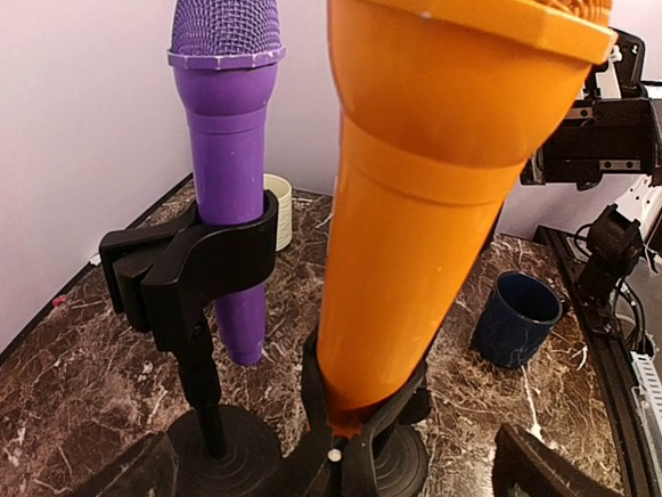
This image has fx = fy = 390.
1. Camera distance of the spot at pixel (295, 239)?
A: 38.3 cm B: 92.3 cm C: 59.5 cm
C
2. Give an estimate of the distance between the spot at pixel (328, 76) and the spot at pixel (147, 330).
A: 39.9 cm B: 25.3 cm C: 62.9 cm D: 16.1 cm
C
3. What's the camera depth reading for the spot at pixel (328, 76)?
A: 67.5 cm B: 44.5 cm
A
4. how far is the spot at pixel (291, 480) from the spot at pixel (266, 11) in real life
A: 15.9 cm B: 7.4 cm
A
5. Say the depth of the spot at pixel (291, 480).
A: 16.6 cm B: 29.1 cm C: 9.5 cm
C
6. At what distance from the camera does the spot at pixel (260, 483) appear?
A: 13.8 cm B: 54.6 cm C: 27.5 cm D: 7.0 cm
C
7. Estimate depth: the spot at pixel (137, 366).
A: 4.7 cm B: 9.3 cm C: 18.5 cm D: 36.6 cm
D
